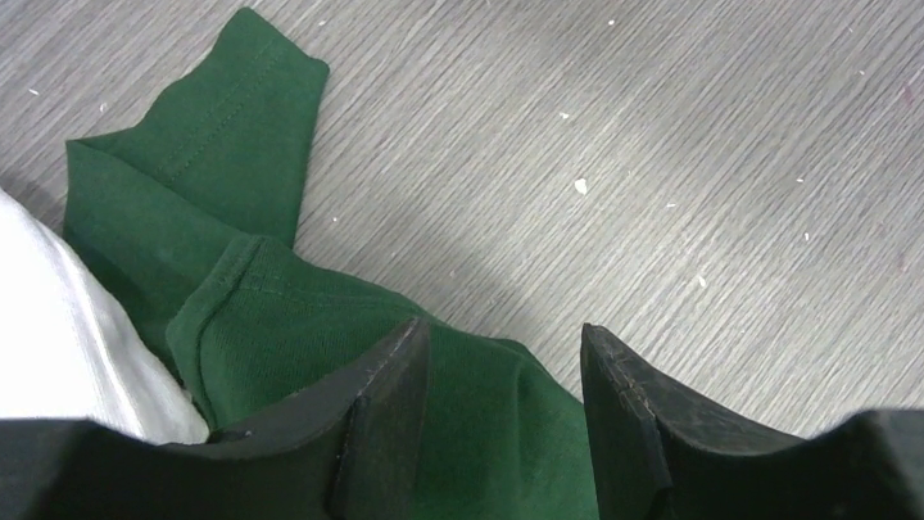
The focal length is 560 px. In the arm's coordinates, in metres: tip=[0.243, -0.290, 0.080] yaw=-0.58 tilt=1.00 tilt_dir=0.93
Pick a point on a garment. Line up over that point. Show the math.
Garment: pixel (60, 361)
Spot straight below the gripper: (494, 334)
Error right in the picture ≈ -0.110 m
Error up in the picture ≈ -0.007 m
Picture right, in the arm's axes = (cos(yaw), sin(yaw)) = (cos(-0.58), sin(-0.58)) = (0.836, -0.548)
Picture up, in the arm's axes = (-sin(yaw), cos(yaw)) = (0.548, 0.836)
Move = error right × picture right + error up × picture up = -0.110 × (0.836, -0.548) + (-0.007) × (0.548, 0.836) = (-0.096, 0.054) m
Goal = tip + move = (0.243, -0.290) + (-0.096, 0.054) = (0.147, -0.236) m
Length of the move = √((-0.096)² + 0.054²) = 0.110 m
Lined up before the move (within 0.02 m)? 0.110 ≥ 0.02, so no
